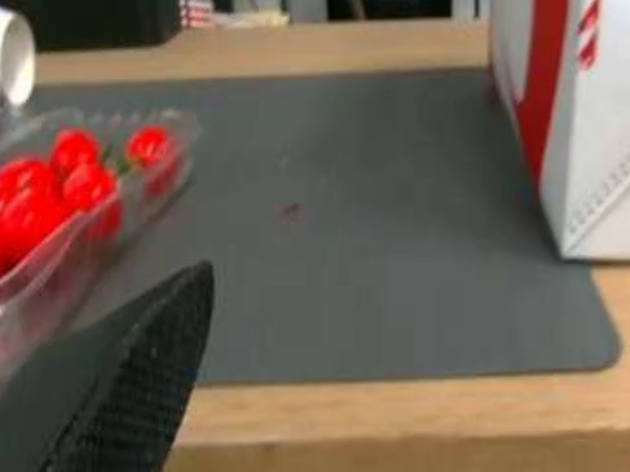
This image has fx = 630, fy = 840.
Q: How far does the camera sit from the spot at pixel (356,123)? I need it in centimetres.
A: 46.2 centimetres.
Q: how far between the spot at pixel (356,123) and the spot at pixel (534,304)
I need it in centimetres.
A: Close to 24.1 centimetres.
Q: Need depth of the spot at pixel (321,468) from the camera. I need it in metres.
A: Somewhere near 0.202 metres.
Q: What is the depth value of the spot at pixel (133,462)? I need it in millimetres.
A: Its depth is about 93 millimetres.
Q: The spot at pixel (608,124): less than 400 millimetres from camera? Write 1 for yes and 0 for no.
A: 1
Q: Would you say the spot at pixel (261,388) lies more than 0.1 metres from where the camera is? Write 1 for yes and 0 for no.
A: 1
